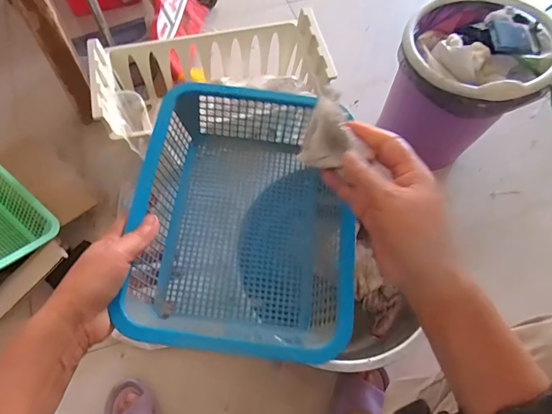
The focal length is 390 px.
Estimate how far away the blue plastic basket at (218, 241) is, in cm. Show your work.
Edges: (235, 87), (235, 355)
True size ≈ 29.0 cm
Size in the image = 355 − 87 = 268 px
Depth = focal length × true size ÷ size in the image = 390 × 29.0 ÷ 268 = 42.2 cm
